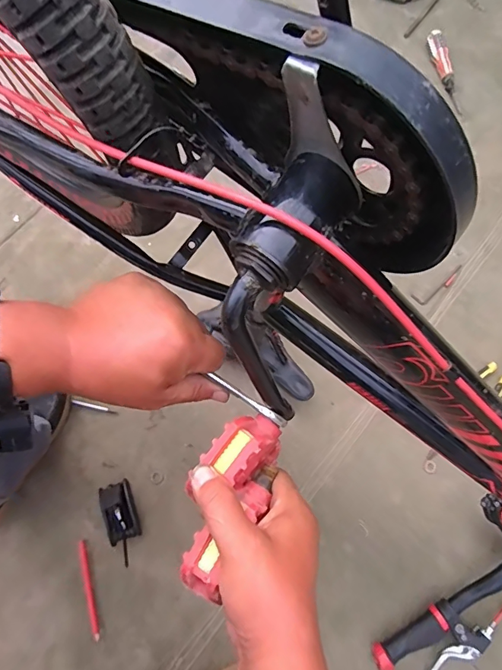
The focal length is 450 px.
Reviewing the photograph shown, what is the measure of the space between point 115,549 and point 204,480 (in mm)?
469

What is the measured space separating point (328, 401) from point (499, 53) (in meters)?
0.796

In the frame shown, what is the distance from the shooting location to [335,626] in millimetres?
652

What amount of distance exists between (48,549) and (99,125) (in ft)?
2.068

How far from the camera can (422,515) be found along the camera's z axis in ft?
2.241

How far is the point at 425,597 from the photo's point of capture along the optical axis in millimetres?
647

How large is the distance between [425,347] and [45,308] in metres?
0.247

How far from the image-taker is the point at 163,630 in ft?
2.150

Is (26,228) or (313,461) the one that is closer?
(313,461)

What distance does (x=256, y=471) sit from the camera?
33.6 cm

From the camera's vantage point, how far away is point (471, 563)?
64.0 centimetres

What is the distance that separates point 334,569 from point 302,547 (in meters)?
0.462

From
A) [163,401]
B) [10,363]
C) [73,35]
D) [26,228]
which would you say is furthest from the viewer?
[26,228]

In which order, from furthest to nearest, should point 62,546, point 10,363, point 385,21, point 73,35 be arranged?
1. point 385,21
2. point 62,546
3. point 10,363
4. point 73,35

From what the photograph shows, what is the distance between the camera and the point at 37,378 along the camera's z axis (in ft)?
0.897

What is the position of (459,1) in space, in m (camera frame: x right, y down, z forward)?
(0.446, -0.713, 0.957)

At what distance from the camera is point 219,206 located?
26.6 cm

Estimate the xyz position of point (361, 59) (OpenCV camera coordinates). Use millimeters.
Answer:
(47, -119, 193)

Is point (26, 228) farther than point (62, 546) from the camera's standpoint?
Yes

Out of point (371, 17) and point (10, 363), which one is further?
point (371, 17)

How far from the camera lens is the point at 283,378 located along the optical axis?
712mm

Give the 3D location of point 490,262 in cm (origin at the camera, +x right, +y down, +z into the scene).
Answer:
(43.2, -13.0, 80.6)

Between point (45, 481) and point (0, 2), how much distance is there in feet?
2.148
